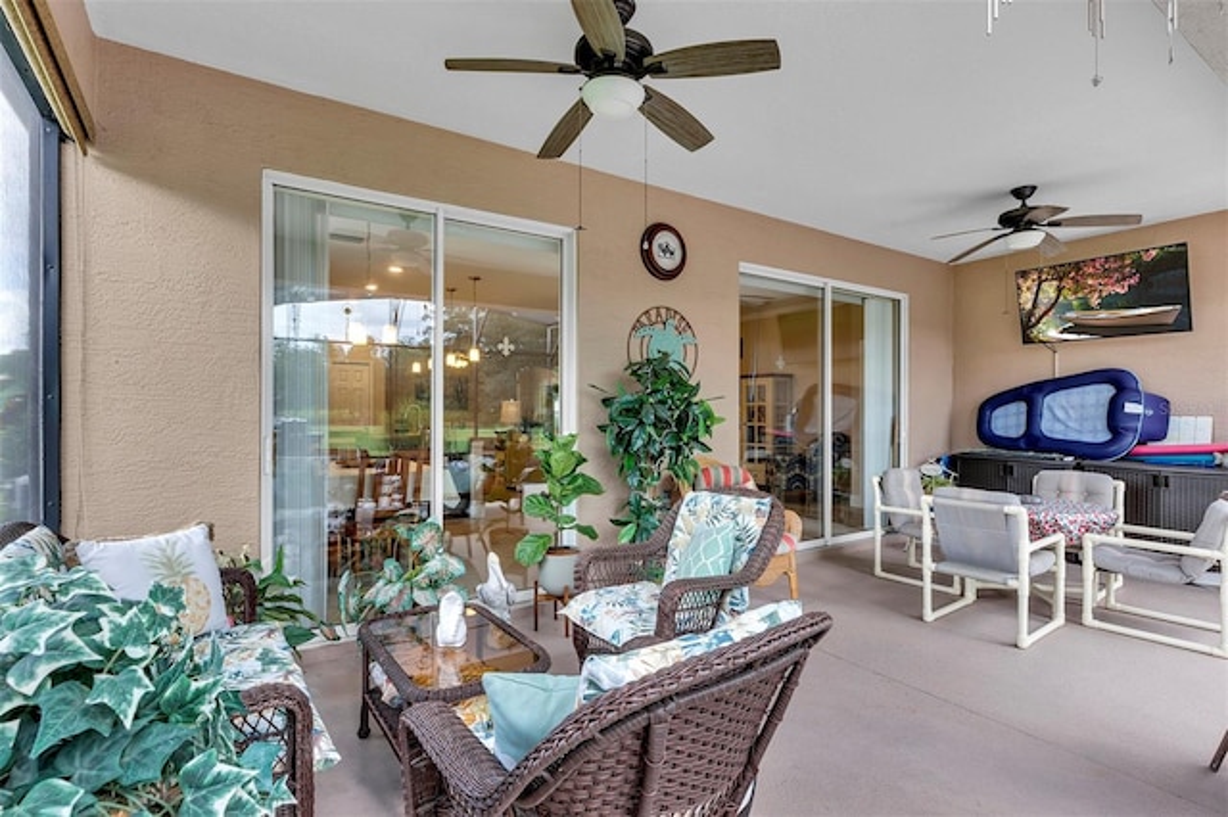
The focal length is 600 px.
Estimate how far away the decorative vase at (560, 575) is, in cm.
371.7
